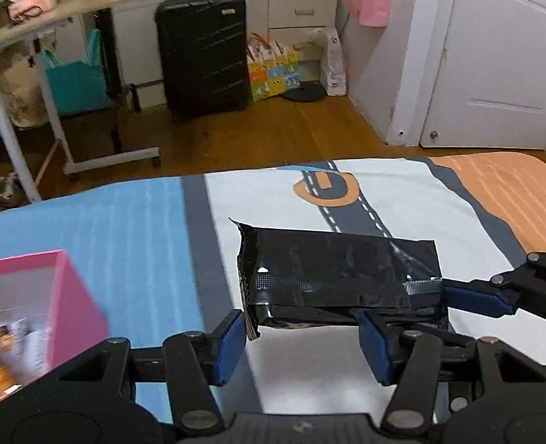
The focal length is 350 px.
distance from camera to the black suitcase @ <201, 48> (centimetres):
126.5
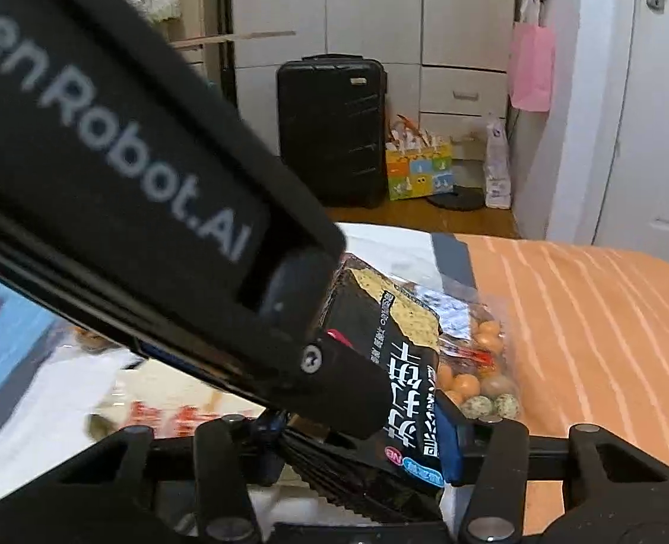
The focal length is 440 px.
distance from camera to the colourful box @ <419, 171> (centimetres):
165.0
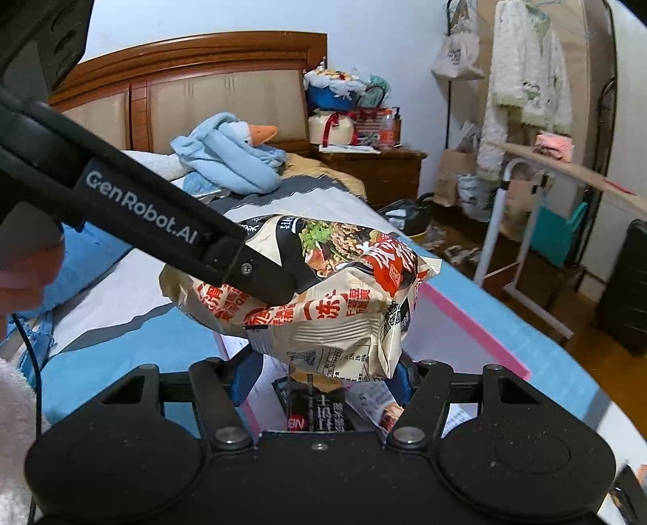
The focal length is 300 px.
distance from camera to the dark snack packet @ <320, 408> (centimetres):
25.4
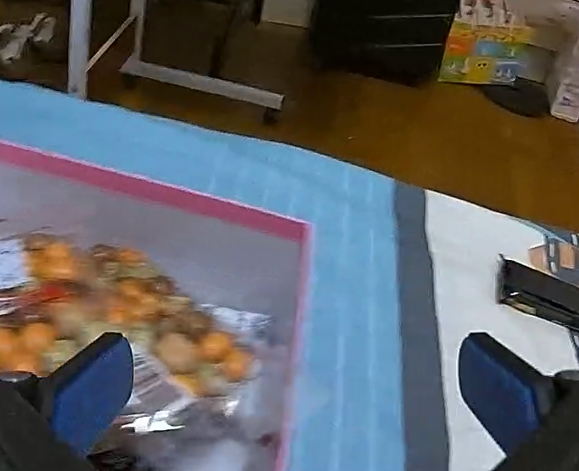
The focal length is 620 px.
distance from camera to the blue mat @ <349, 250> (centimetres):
52.2
